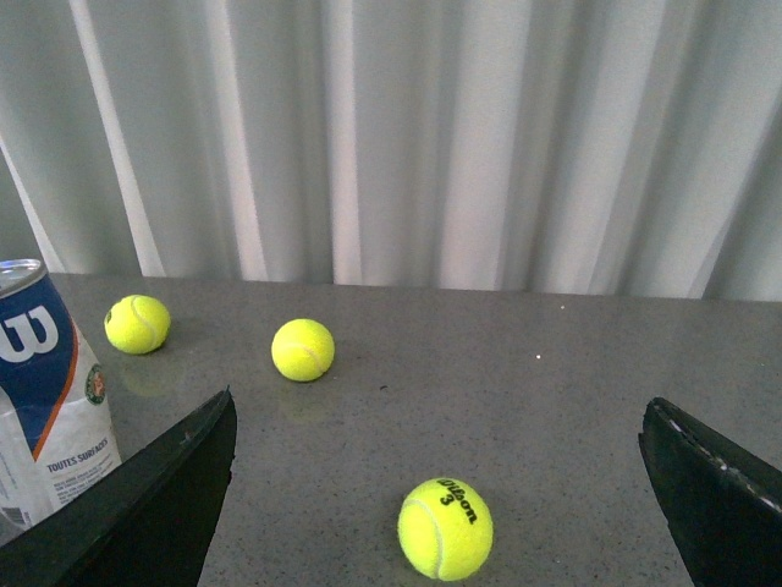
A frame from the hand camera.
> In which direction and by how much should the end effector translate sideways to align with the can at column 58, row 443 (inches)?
I'd say 8.4 inches left.
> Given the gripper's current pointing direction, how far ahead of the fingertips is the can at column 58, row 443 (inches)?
5.3 inches or so.
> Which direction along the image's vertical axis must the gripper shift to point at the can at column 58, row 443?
Move the hand down.
